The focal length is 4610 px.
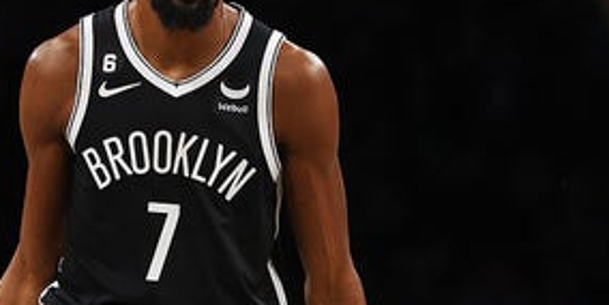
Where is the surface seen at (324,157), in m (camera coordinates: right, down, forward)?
(0.05, 0.01, 10.31)

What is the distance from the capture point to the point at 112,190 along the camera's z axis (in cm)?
1028

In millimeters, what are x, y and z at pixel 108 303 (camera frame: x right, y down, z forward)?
(-434, 334, 10185)

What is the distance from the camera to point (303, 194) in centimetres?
1034

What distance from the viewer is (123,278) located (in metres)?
10.2

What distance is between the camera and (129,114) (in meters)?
10.3

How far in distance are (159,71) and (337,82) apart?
55.3 feet

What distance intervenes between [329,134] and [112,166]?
492 mm

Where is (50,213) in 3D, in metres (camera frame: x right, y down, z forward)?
(-0.58, 0.14, 10.54)

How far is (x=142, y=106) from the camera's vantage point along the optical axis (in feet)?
34.0

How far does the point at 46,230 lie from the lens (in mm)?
10552

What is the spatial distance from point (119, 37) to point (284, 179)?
1.66ft

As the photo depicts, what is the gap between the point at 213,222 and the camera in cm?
1023

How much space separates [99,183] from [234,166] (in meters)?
0.31

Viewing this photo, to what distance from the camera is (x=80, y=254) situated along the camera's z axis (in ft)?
33.9

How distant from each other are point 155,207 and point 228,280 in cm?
23

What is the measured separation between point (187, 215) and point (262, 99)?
316 millimetres

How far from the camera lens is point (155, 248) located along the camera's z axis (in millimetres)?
10218
